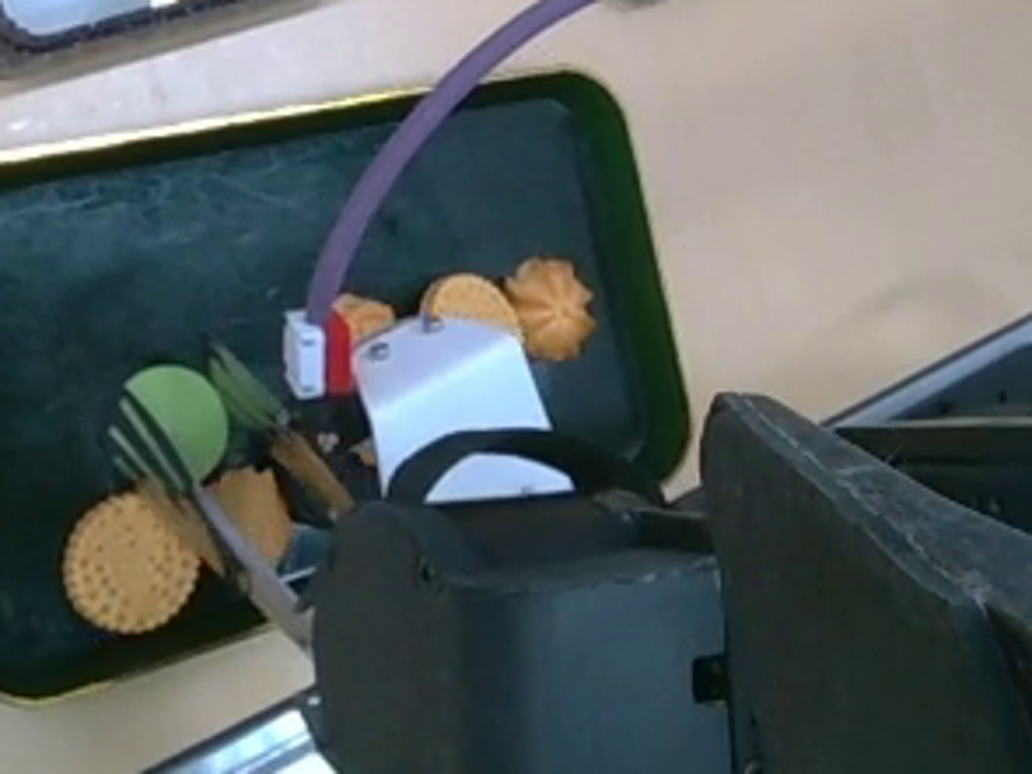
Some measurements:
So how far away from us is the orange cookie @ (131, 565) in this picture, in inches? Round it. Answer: 19
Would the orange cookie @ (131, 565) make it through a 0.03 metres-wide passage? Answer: Nope.
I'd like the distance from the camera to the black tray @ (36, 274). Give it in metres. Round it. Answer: 0.48
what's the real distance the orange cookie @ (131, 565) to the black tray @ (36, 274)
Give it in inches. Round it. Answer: 4
